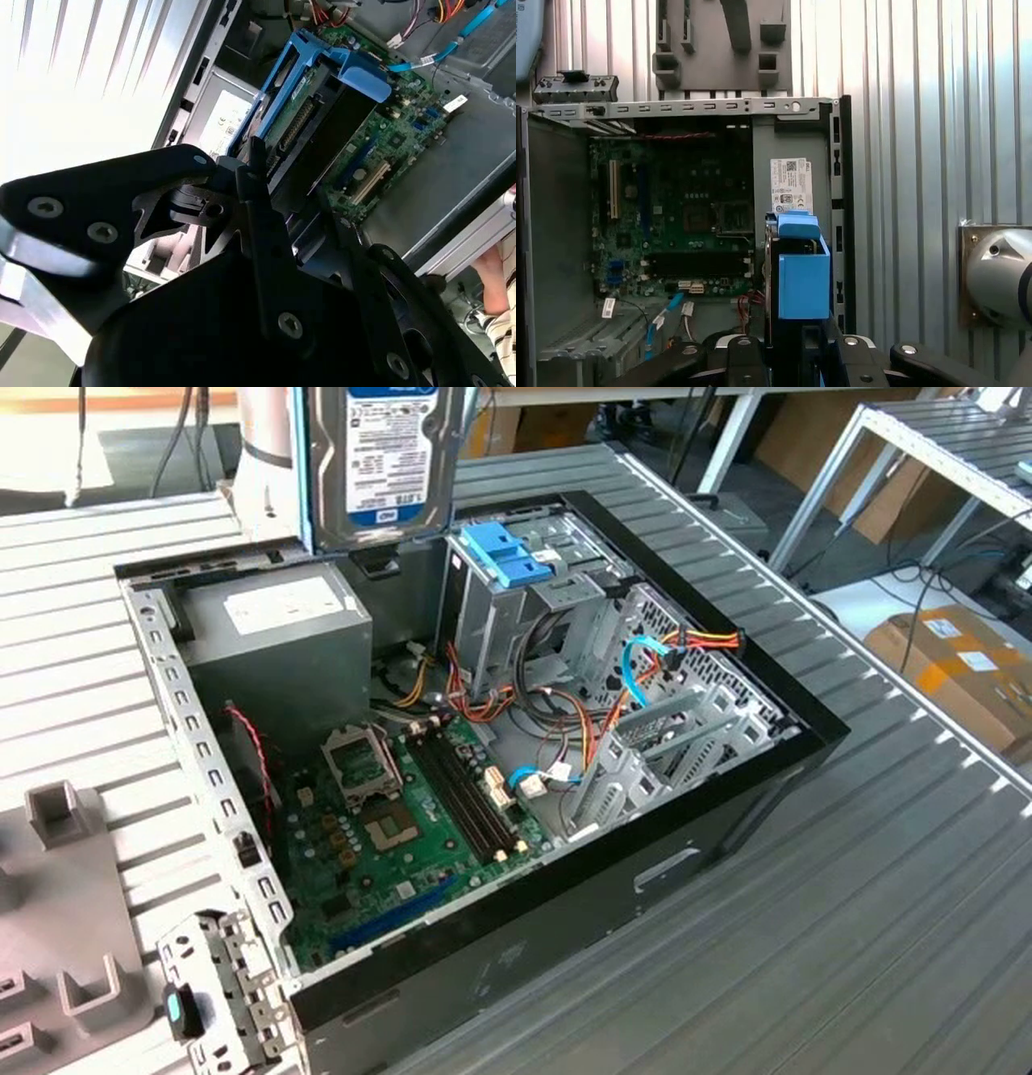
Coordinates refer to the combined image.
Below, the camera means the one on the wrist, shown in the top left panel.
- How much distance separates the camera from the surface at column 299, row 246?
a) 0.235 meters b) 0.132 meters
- b
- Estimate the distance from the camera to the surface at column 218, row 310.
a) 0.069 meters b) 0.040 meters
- a
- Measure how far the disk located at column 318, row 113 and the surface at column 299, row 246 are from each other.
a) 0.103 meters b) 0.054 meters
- b
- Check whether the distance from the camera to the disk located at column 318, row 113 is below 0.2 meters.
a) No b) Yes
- b
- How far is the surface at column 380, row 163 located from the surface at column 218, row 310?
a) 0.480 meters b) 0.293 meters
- a
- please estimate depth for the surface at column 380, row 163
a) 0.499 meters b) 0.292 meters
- a
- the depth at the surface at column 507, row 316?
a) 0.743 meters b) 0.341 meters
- a
